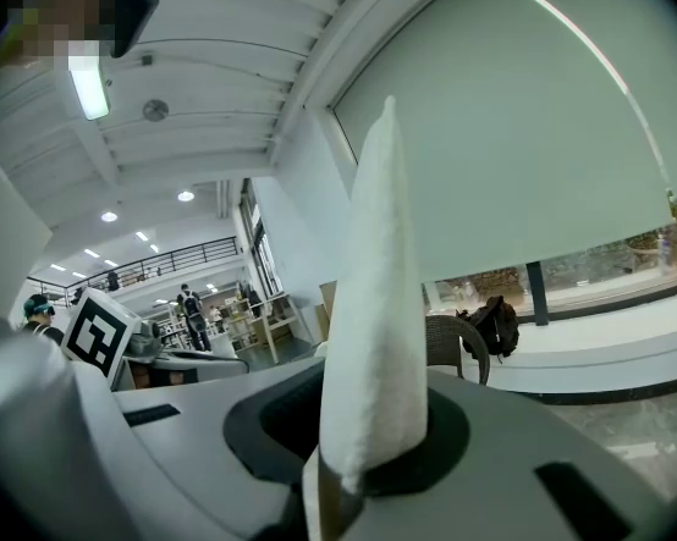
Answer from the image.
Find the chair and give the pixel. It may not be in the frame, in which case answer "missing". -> <452, 341>
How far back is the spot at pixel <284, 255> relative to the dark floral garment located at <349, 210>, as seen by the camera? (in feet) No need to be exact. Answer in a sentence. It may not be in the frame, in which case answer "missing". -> missing
